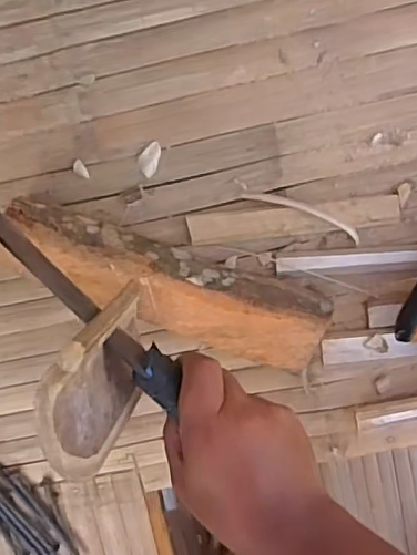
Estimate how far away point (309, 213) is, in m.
0.476
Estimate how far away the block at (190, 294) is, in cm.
46.9
